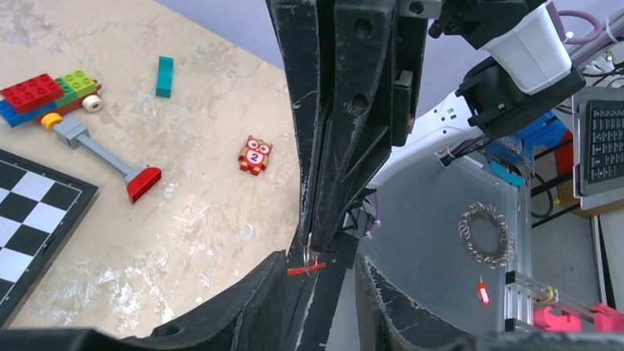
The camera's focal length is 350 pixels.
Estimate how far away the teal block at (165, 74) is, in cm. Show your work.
Physical size: about 8.0 cm
Edge pixels: (163, 97), (167, 56)
Apparent size = sqrt((167 - 163)^2 + (97 - 56)^2) = 41 px
Distance from the camera = focal length * physical size / apparent size = 350 * 8.0 / 41 = 68.3 cm
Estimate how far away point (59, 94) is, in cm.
52.5
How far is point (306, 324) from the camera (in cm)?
59.5
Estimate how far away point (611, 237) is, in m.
2.455
